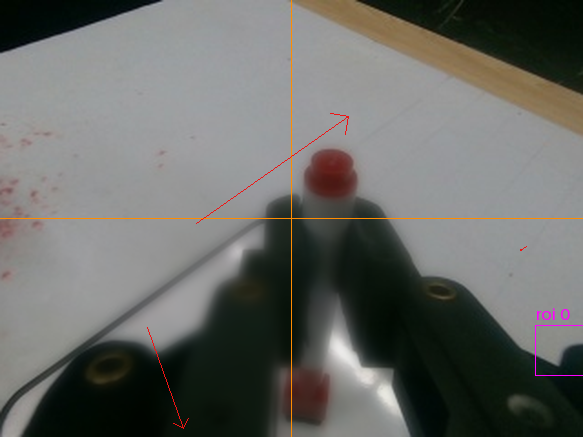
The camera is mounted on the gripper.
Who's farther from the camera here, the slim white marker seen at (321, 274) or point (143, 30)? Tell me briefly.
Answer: Point (143, 30) sits farther back.
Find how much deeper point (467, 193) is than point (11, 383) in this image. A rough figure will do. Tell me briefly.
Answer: Something like 8 centimeters.
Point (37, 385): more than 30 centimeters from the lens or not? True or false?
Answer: False
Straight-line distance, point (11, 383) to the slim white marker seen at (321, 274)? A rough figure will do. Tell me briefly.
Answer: Straight line: 15 centimeters.
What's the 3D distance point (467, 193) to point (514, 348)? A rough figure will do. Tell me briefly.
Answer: Approximately 21 centimeters.
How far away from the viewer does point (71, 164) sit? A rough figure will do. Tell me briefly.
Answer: About 24 centimeters.
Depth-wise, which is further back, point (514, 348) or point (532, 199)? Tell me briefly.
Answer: Point (532, 199) lies farther out.
